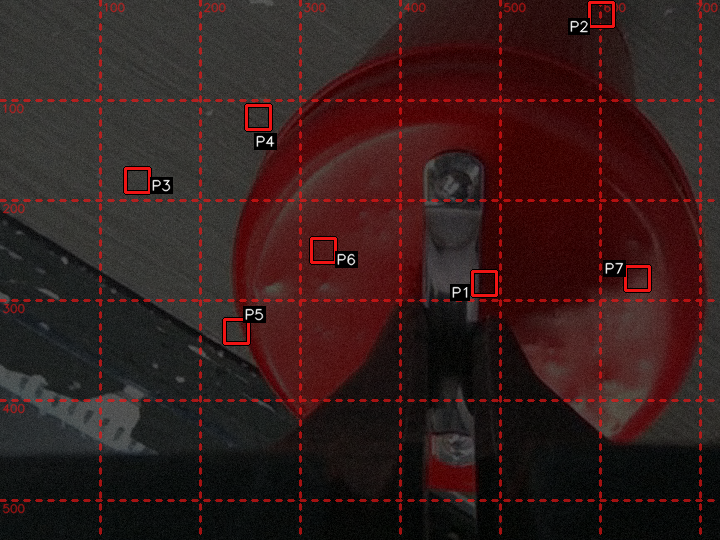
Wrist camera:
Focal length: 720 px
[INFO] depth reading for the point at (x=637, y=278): 13.8cm.
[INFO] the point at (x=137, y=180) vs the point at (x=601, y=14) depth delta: 15.3cm.
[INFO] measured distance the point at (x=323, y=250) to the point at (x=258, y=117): 20.7cm.
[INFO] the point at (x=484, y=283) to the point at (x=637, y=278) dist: 3.1cm.
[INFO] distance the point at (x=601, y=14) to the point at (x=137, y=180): 25.0cm.
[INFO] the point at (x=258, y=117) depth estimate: 34.7cm.
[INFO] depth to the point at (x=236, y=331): 42.6cm.
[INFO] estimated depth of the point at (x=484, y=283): 14.6cm.
